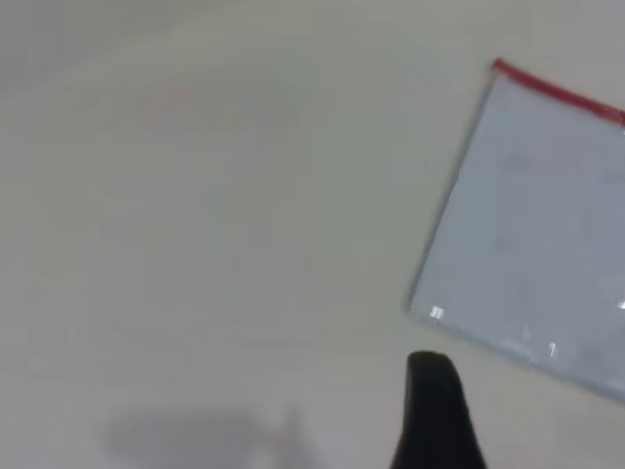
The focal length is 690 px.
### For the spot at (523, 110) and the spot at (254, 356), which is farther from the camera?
the spot at (523, 110)

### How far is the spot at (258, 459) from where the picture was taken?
47.3 cm

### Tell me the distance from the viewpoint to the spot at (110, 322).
48.9 cm

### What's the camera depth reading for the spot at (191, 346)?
49.1 cm

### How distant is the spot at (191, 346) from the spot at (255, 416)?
6.8 cm

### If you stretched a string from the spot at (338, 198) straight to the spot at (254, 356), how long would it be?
13.9 cm

